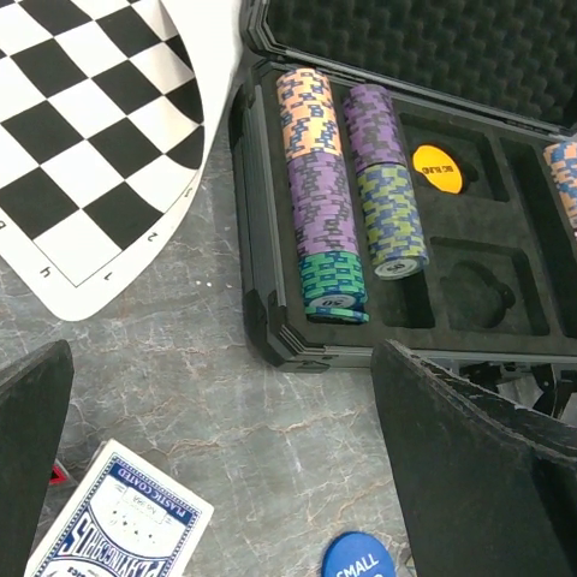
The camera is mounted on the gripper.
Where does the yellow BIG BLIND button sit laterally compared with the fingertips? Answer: right by 16.8 centimetres
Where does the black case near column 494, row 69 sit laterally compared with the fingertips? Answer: right by 23.1 centimetres
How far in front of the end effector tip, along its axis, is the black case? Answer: 34.3 centimetres
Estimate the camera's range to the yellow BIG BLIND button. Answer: 41.2 centimetres
